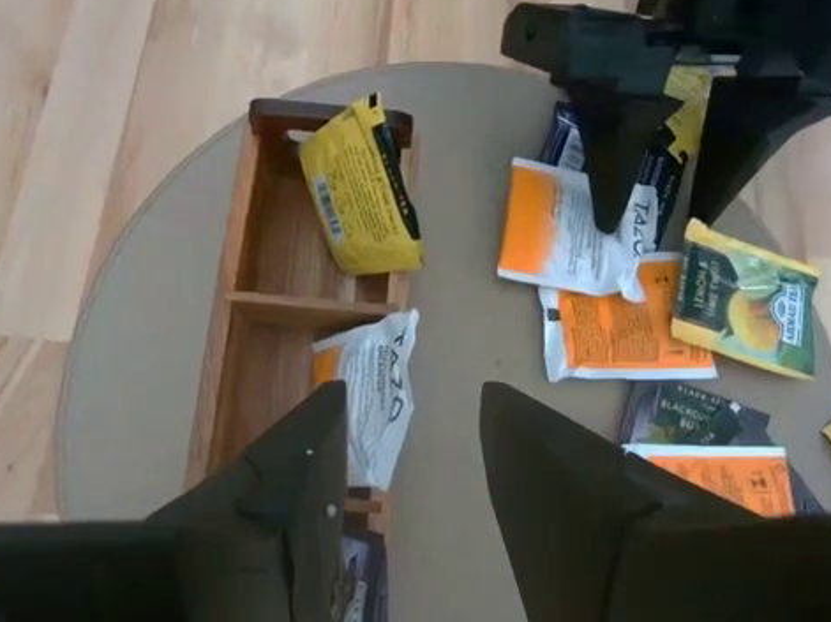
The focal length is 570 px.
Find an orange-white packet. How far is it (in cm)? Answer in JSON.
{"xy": [609, 342], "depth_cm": 27.6}
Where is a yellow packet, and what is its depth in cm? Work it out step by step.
Pixel: (350, 154)
Edge pixels: (336, 117), (386, 269)
Apparent size = √((386 − 336)² + (269 − 117)²) = 160 px
True size ≈ 6.4 cm
Depth = focal length × true size / apparent size = 570 × 6.4 / 160 = 22.8 cm
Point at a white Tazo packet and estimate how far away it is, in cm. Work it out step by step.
Pixel: (561, 254)
Edge pixels: (507, 218), (653, 244)
Apparent size = √((653 − 507)² + (244 − 218)²) = 148 px
True size ≈ 7.8 cm
Depth = focal length × true size / apparent size = 570 × 7.8 / 148 = 30.0 cm
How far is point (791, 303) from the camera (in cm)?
28.2
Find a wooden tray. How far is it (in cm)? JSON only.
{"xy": [279, 240], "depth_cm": 28.3}
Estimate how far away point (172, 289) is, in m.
0.283
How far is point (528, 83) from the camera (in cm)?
31.9
